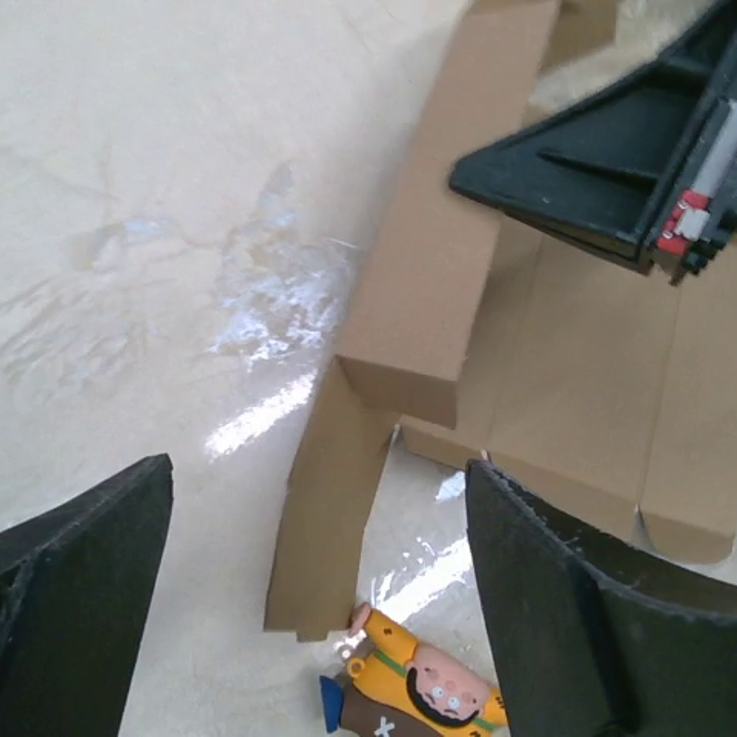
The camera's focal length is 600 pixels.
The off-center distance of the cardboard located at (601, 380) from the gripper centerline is 152 mm right.
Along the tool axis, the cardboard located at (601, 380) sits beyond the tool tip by 141 mm.
